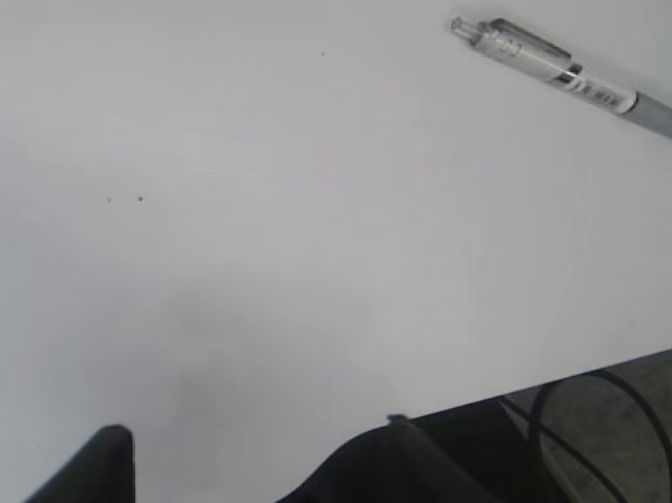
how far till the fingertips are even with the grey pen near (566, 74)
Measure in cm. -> Around 21 cm.
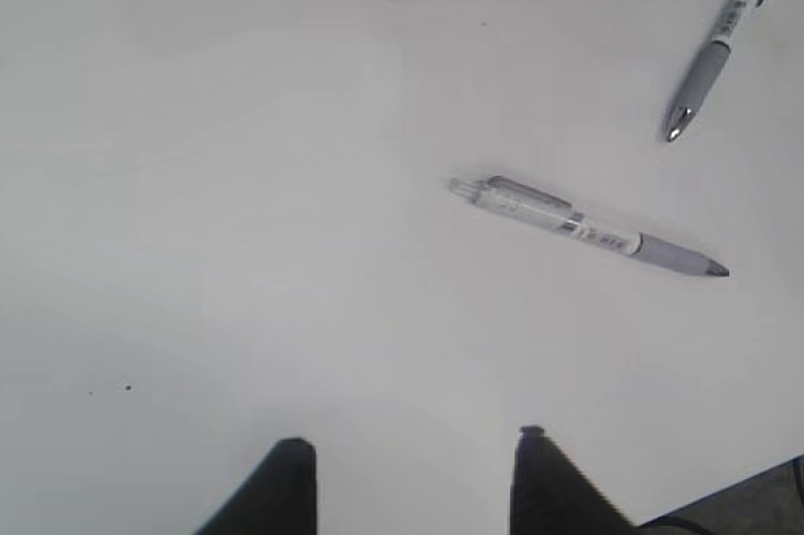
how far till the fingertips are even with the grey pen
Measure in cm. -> Around 23 cm.
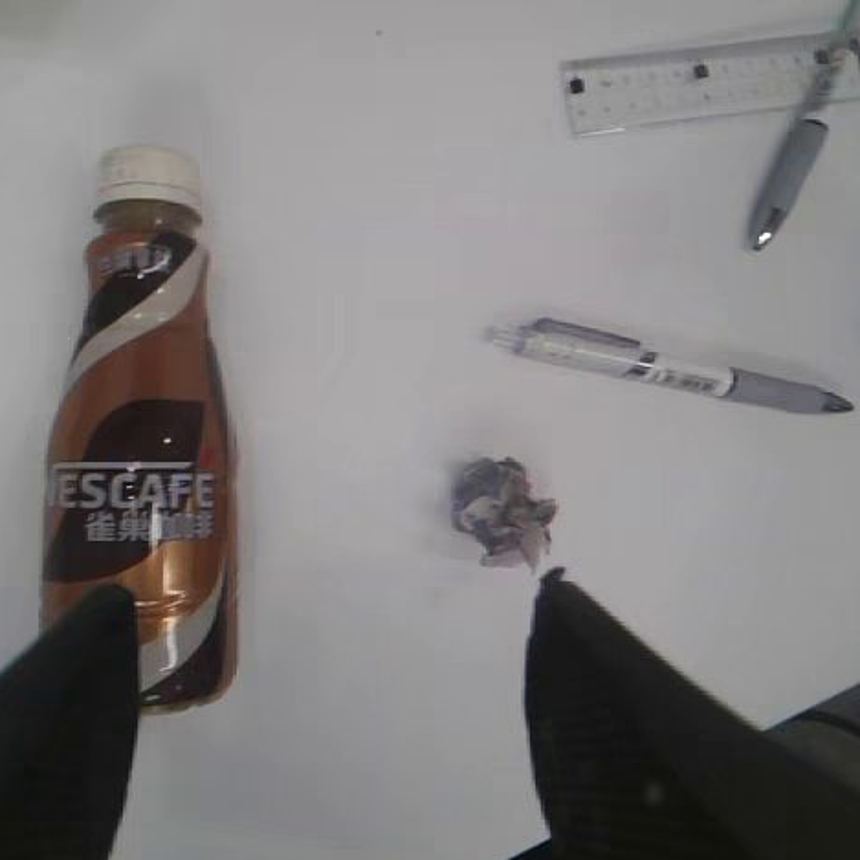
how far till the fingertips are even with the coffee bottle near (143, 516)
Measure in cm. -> Around 12 cm.
